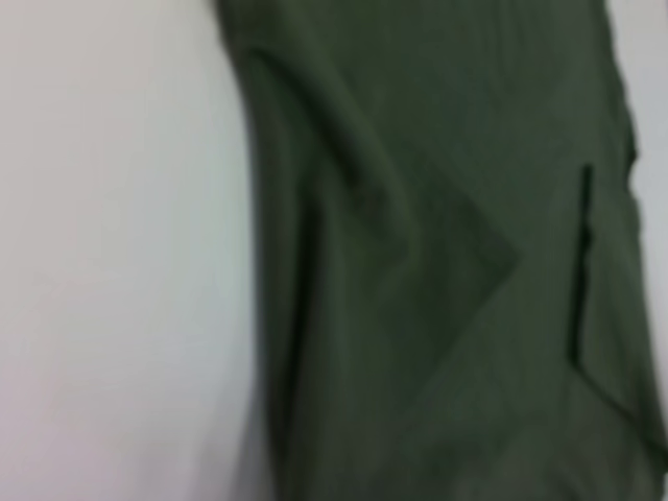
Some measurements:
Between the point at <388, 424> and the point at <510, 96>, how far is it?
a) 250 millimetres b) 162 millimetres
a) 250 millimetres
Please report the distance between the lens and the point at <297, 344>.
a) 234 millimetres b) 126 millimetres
a) 234 millimetres
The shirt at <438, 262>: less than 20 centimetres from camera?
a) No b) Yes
a) No
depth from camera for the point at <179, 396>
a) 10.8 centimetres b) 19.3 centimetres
b) 19.3 centimetres
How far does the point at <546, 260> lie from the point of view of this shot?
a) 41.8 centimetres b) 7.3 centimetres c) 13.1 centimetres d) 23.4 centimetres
a) 41.8 centimetres
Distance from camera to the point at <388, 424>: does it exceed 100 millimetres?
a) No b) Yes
b) Yes
